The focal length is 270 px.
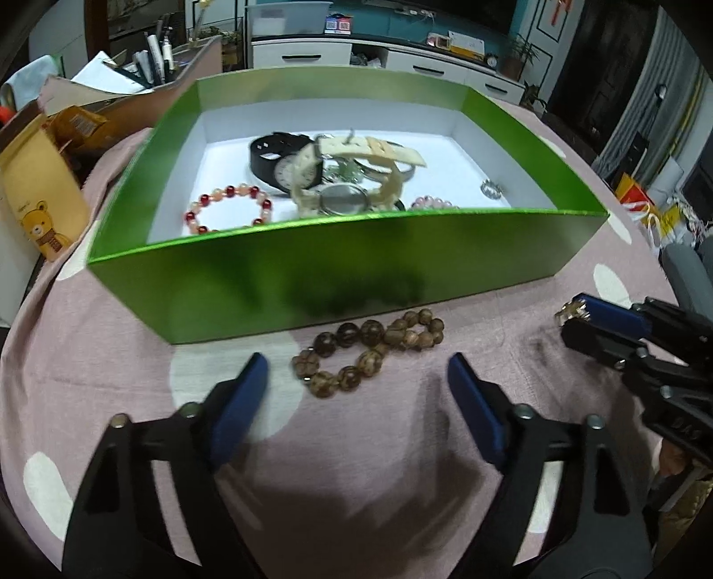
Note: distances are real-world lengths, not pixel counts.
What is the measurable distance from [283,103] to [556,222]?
0.773 feet

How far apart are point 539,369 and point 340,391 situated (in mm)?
122

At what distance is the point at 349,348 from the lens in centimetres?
13.4

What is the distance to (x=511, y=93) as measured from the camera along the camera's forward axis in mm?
1548

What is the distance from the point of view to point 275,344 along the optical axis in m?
0.129

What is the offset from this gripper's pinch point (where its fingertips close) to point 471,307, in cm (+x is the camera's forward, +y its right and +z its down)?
(2.5, 7.0, -2.0)

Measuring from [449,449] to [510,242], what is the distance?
0.104 m

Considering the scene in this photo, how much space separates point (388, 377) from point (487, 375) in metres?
0.057

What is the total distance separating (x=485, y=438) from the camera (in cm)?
7.0

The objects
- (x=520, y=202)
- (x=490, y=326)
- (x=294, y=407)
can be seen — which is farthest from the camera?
(x=520, y=202)

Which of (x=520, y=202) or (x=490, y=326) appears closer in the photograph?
(x=490, y=326)

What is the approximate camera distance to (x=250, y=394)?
3.55 inches

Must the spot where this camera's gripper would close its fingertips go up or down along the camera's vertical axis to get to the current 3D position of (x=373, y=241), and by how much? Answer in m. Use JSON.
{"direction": "up", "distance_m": 0.048}

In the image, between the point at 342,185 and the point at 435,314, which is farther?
the point at 342,185

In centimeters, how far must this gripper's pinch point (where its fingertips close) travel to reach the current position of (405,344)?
2.6

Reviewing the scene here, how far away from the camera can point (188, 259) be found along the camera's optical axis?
2.86 inches

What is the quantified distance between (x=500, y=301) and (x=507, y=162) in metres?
0.140

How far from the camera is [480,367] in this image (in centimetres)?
13.5

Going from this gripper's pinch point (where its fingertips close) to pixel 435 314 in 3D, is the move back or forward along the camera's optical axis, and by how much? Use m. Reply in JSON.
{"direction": "forward", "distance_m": 0.019}

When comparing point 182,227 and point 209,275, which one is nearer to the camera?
point 209,275

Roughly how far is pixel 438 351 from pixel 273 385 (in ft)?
0.280

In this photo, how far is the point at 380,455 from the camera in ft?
0.347

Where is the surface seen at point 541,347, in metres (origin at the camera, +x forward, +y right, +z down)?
(0.145, 0.120, 0.042)

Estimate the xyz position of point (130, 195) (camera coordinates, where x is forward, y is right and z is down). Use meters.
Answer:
(0.087, -0.101, -0.039)

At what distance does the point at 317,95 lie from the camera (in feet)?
0.682

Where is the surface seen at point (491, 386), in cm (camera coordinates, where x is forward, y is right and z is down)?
(8.6, 4.9, 3.8)

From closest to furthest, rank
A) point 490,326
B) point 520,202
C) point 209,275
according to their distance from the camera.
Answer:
point 209,275 < point 490,326 < point 520,202
